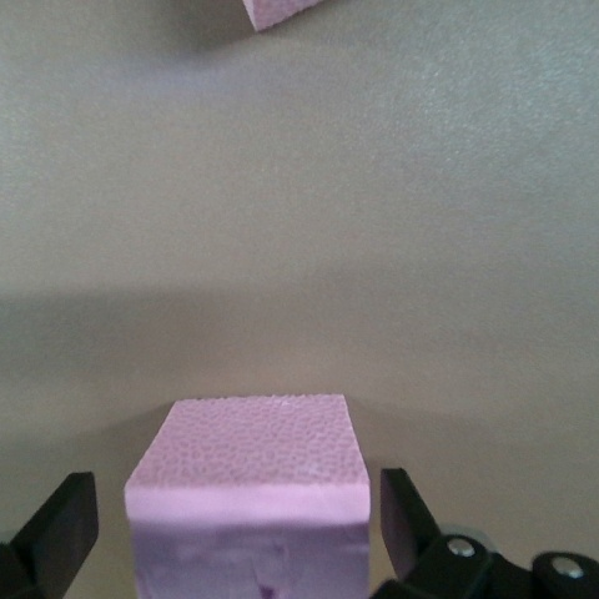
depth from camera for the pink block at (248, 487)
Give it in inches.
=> 4.6 in.
